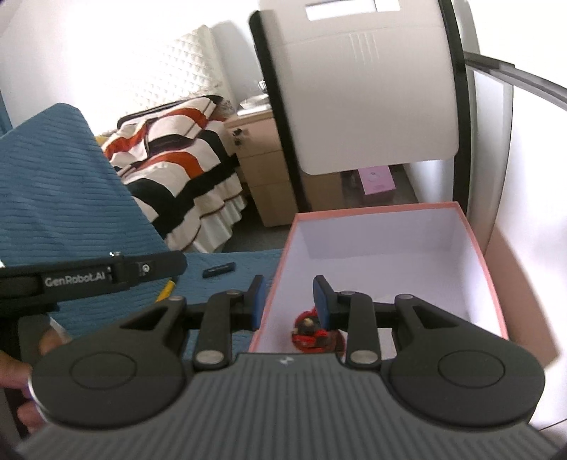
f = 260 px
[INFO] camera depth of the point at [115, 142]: 107.2 cm.
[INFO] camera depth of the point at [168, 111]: 115.6 cm.
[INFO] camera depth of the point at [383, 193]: 122.3 cm.
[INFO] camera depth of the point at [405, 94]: 36.8 cm.
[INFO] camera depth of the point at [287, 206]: 123.0 cm.
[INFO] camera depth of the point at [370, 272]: 48.5 cm.
